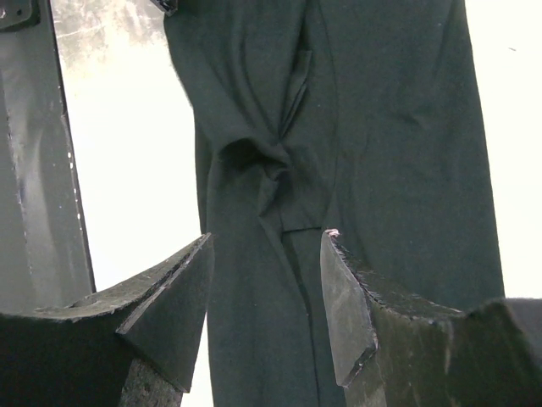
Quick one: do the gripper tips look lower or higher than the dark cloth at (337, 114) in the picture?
In the picture, the gripper tips appear lower than the dark cloth at (337, 114).
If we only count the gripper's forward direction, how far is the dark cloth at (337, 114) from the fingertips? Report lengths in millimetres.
Along the gripper's pointing direction, the dark cloth at (337, 114) lies ahead of the fingertips by 163 mm.
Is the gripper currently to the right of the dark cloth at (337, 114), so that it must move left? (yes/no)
no
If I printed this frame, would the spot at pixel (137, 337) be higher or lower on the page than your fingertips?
The spot at pixel (137, 337) is lower in the frame.
